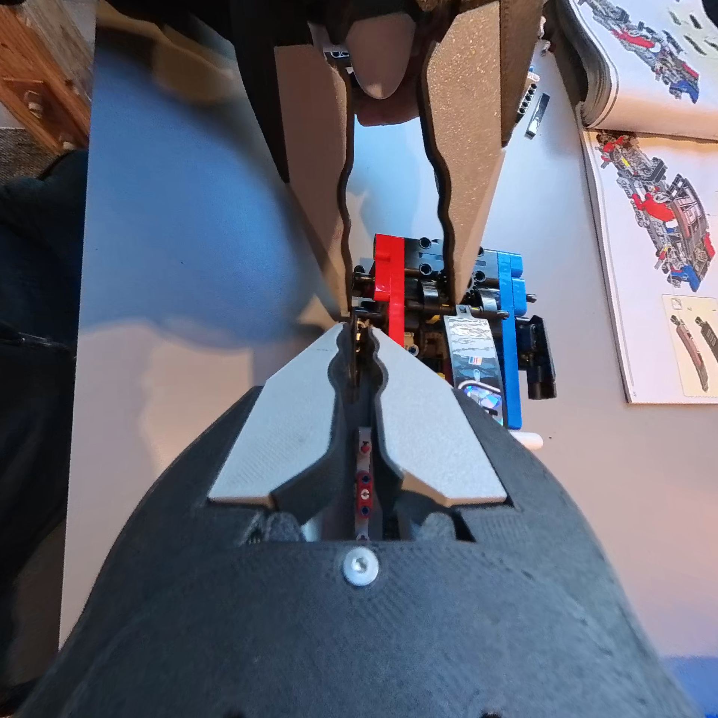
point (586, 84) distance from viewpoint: 29 centimetres.
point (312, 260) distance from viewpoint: 21 centimetres.
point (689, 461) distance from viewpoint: 22 centimetres.
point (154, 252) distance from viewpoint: 19 centimetres.
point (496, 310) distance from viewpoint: 16 centimetres.
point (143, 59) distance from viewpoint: 21 centimetres.
